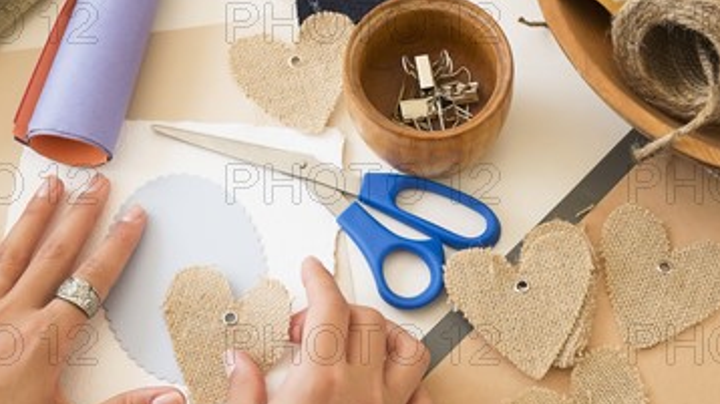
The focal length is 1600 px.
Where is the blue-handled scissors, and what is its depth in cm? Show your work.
Location: (354, 214)
Edges: (153, 125), (487, 246)
Span in the image = √((487 − 153)² + (246 − 125)²) = 355 px
Real span ≈ 18.3 cm
Depth = focal length × real span / span in the image = 1600 × 18.3 / 355 = 82.5 cm
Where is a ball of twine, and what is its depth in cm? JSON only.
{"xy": [716, 21], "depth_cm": 74.3}
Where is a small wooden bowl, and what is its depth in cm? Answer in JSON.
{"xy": [389, 75], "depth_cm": 82.8}
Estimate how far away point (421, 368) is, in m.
0.79
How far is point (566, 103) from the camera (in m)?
0.86
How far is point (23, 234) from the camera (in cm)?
82.0
